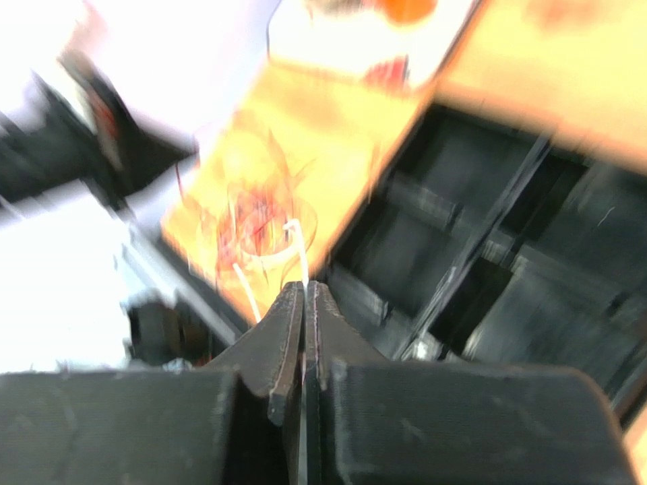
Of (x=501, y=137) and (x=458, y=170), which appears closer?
(x=501, y=137)

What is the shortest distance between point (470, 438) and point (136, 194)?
0.358 metres

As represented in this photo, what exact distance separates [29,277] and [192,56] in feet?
1.605

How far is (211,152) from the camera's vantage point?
0.814 m

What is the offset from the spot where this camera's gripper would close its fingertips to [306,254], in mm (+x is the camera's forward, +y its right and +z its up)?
(481, -18, 0)

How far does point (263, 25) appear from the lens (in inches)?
32.00

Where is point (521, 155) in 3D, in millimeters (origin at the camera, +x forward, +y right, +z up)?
(483, 217, 95)

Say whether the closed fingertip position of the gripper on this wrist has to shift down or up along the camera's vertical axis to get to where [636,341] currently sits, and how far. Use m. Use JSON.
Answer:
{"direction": "down", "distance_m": 0.065}

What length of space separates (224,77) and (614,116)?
62.1 centimetres

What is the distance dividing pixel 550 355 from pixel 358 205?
297 millimetres

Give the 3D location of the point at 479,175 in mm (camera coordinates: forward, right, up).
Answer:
(536, 189, 82)

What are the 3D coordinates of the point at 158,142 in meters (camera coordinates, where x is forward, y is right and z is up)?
(0.351, -0.136, 0.083)

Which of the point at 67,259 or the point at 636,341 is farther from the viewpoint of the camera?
the point at 67,259

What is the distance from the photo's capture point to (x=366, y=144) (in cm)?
64.3

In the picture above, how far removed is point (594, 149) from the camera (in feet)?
1.609

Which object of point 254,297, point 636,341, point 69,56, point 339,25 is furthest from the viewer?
point 339,25

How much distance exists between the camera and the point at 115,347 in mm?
522

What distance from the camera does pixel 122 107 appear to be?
30.0 centimetres

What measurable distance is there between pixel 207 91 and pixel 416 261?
1.690 ft

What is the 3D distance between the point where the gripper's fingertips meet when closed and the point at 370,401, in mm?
117

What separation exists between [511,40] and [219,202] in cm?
50.7

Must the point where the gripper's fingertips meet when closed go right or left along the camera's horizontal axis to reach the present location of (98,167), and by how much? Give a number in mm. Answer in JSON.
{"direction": "left", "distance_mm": 153}

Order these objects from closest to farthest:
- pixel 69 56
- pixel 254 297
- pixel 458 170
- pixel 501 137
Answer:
pixel 69 56, pixel 501 137, pixel 458 170, pixel 254 297

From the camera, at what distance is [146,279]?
2.582 feet

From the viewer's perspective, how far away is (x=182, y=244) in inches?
30.39

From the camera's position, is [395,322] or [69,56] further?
[395,322]

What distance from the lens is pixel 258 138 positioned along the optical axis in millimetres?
762
